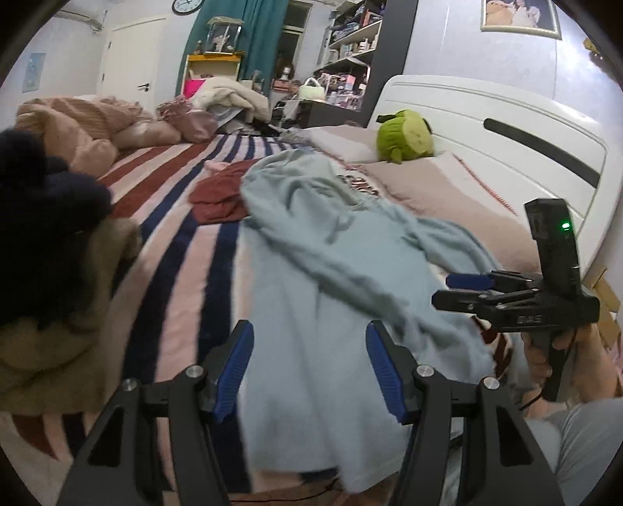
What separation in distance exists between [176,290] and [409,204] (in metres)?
0.556

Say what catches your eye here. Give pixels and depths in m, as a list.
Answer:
- dark red cloth [218, 199]: 0.400 m
- green plush toy [405, 134]: 0.752 m
- white headboard [486, 117]: 0.636 m
- pale blue fleece garment [311, 273]: 0.287 m

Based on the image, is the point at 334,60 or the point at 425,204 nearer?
the point at 425,204

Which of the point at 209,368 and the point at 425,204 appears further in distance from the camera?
the point at 425,204

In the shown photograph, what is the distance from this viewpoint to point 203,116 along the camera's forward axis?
0.846 metres

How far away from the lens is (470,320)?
27.4cm

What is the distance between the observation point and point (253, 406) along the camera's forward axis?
0.155 m

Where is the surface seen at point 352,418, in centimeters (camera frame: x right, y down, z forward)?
(3.3, 12.5, 15.9)

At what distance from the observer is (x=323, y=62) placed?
2037mm

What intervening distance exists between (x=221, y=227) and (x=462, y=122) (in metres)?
1.060

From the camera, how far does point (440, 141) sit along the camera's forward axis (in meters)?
0.886

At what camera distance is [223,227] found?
14.23 inches

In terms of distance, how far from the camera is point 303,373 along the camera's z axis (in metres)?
0.187

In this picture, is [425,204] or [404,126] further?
[404,126]

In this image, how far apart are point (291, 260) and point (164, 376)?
203mm

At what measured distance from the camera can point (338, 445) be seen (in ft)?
0.455

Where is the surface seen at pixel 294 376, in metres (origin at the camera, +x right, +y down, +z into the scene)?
(-0.014, 0.095, 0.184)

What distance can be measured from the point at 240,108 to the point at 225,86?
0.226 meters
